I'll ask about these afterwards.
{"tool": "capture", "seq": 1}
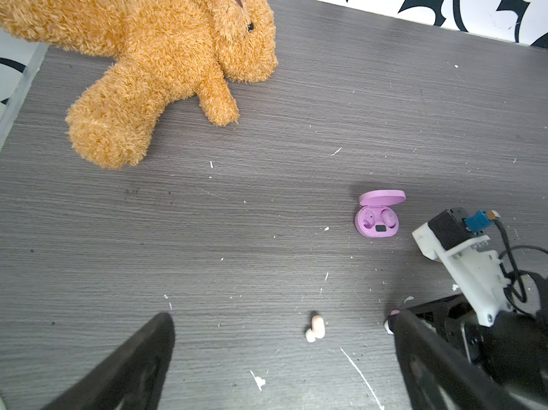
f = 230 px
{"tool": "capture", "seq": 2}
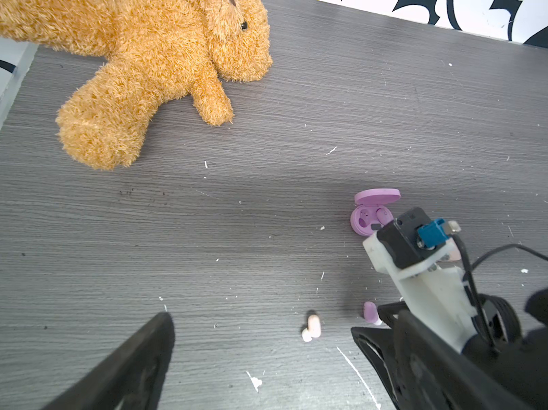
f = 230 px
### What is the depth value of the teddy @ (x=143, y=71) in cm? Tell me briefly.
Roughly 27.1 centimetres from the viewpoint.

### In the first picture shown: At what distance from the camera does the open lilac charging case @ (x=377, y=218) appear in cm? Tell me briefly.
About 30.9 centimetres from the camera.

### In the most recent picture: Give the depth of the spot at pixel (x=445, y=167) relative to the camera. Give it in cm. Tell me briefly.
Roughly 37.8 centimetres.

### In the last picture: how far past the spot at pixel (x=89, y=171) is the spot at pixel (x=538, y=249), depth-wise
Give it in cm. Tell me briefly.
About 6.1 centimetres further away.

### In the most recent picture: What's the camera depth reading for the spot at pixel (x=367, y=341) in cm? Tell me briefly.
21.9 centimetres.

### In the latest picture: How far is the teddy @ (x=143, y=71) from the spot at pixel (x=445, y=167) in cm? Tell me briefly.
Approximately 46.6 centimetres.

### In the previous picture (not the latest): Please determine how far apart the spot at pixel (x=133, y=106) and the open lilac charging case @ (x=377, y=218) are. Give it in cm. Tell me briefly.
Roughly 32.1 centimetres.

